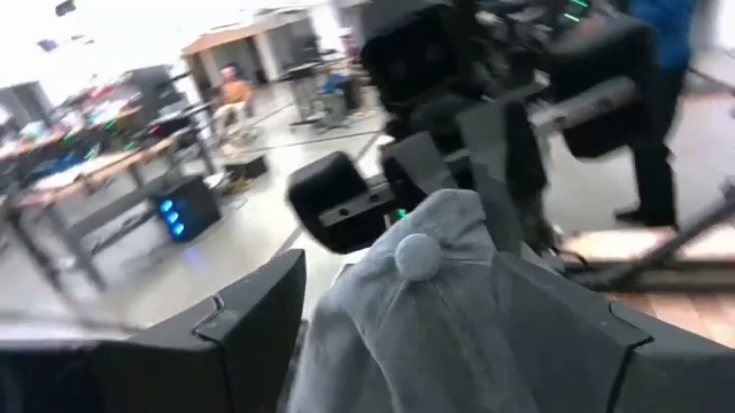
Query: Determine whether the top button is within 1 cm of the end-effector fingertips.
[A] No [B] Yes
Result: [A]
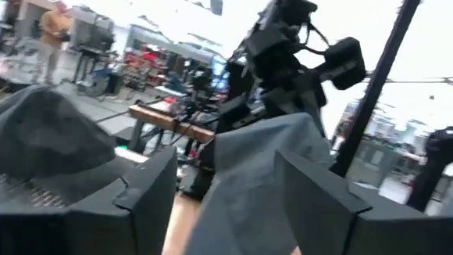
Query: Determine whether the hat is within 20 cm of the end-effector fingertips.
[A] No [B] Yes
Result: [A]
